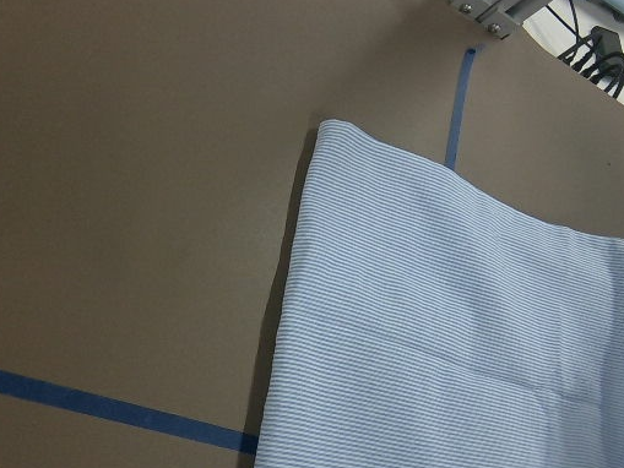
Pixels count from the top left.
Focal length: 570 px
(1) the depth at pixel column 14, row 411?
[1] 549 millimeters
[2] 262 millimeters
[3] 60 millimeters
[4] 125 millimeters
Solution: [2]
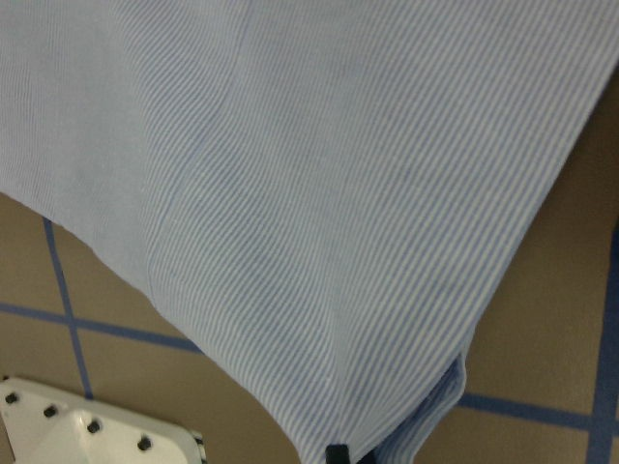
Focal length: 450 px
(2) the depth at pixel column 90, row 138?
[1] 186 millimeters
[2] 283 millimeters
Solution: [2]
